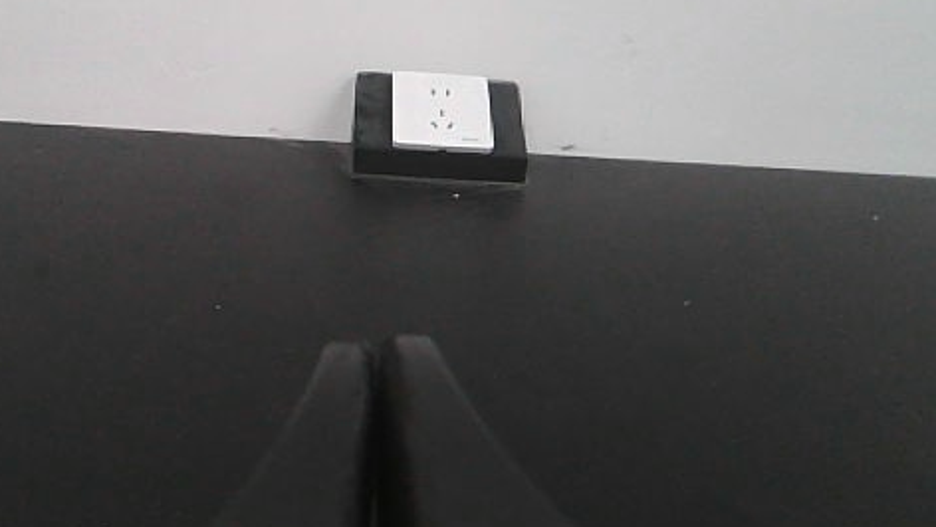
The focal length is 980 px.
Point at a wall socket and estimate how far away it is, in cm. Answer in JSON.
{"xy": [441, 109], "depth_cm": 83.9}
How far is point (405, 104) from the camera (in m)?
0.840
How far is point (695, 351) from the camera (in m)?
0.566
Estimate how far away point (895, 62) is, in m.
0.902
